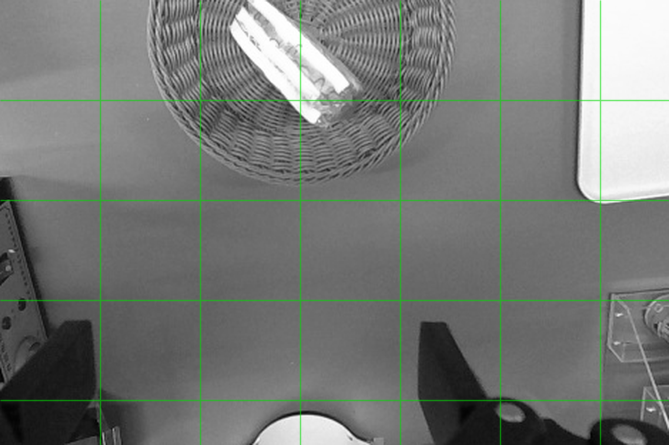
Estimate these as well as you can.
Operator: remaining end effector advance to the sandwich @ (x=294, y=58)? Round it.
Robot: Approximately 0.34 m
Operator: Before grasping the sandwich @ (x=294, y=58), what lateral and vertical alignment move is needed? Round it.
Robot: 0.01 m right, then 0.08 m up
